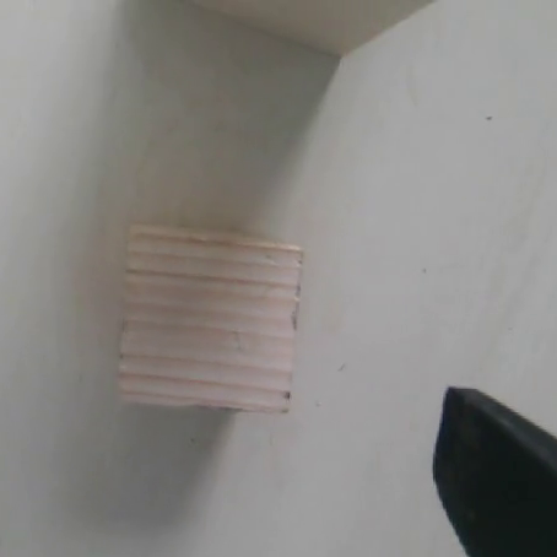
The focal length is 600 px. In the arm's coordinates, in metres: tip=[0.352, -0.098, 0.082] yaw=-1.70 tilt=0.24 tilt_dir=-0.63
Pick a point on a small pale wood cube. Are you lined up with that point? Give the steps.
Small pale wood cube: at (210, 297)
Spot straight below the gripper: (185, 354)
Error right in the picture ~ 0.007 m
Error up in the picture ~ 0.016 m
Picture right, in the arm's axes = (cos(yaw), sin(yaw)) = (cos(-1.70), sin(-1.70)) = (-0.129, -0.992)
Picture up, in the arm's axes = (-sin(yaw), cos(yaw)) = (0.992, -0.129)
Move = error right * picture right + error up * picture up = 0.007 * (-0.129, -0.992) + 0.016 * (0.992, -0.129) = (0.015, -0.009) m
Target = tip + move = (0.352, -0.098) + (0.015, -0.009) = (0.367, -0.107) m
Distance to move = sqrt(0.015**2 + (-0.009)**2) = 0.017 m
Lined up (within 0.02 m)? 0.017 < 0.02, so yes
